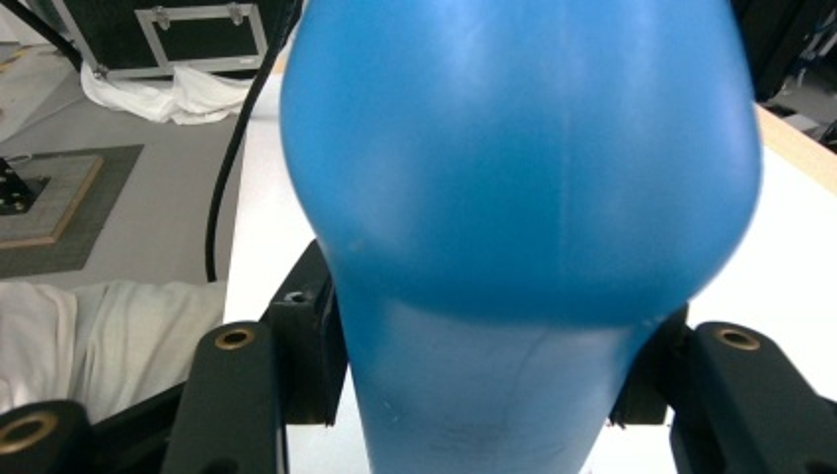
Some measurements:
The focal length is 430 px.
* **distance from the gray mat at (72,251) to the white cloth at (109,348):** 1067 mm
